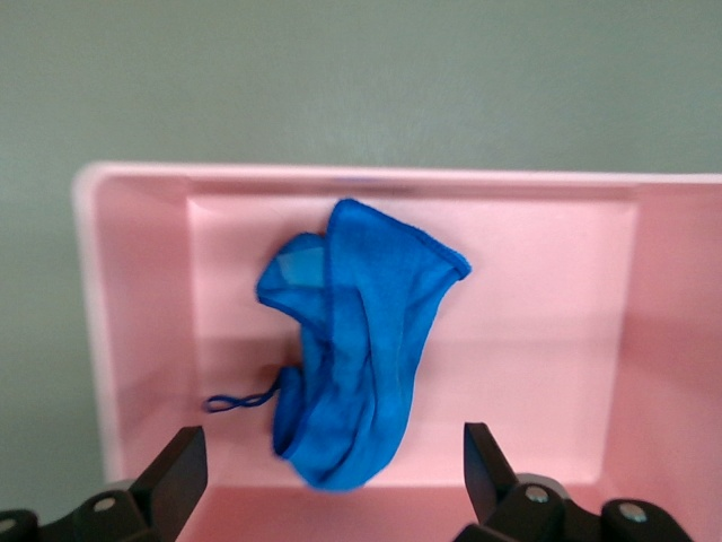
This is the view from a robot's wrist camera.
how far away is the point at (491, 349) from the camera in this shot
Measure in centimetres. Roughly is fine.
Approximately 31 centimetres

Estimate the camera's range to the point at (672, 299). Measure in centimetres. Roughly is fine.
Approximately 26 centimetres

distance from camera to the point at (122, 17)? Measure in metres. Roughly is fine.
Approximately 0.26 metres

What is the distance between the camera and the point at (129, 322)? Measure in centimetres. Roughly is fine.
Approximately 22 centimetres

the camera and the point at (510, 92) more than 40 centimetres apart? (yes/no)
No

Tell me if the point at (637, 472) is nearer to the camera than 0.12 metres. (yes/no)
No

